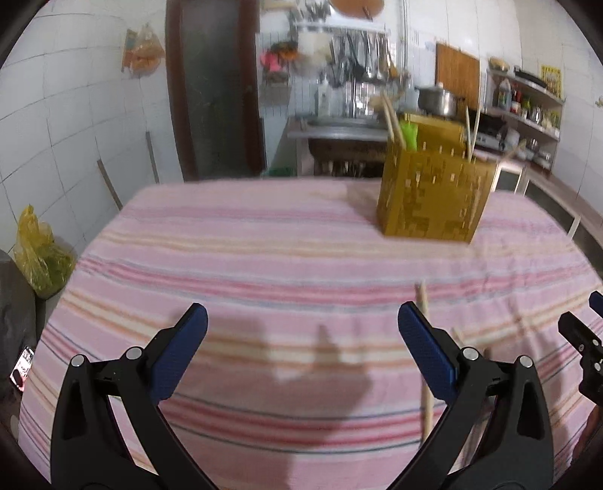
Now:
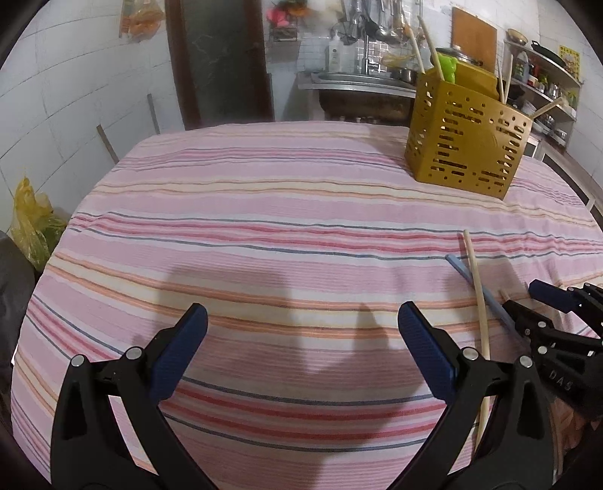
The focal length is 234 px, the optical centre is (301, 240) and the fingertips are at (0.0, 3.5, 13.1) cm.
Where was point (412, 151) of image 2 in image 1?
[382, 207]
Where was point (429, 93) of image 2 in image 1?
[395, 158]
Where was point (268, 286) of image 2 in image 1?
[252, 331]
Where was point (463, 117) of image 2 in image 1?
[425, 176]
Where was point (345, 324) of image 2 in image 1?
[312, 361]
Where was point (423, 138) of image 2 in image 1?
[389, 198]
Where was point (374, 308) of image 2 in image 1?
[336, 349]
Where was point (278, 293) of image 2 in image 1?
[259, 337]
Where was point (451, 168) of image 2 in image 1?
[416, 222]
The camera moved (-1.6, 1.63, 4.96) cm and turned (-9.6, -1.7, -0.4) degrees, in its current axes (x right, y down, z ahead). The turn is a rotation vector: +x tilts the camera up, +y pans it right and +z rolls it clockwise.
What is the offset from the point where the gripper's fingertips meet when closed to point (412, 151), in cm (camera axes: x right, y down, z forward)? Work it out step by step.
In image 1: (382, 207)
Lens distortion: too large to triangulate
Depth by eye ≈ 26.6 cm
Right of the camera ≈ 14.5 cm
Down from the camera ≈ -11.7 cm
Offset = (right, down, depth) - fingertips = (14.5, -11.7, 26.6) - (0.0, 3.5, 13.1) = (14.5, -15.2, 13.5) cm
If I closed now, would that point be between the fingertips? no
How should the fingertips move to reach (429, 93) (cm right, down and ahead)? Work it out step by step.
In image 1: (395, 158)
Lens distortion: too large to triangulate
Depth by eye ≈ 19.3 cm
Right of the camera ≈ 14.2 cm
Down from the camera ≈ -16.3 cm
Offset = (right, down, depth) - fingertips = (14.2, -16.3, 19.3) - (0.0, 3.5, 13.1) = (14.2, -19.8, 6.2) cm
If I closed now, would that point be between the fingertips? no
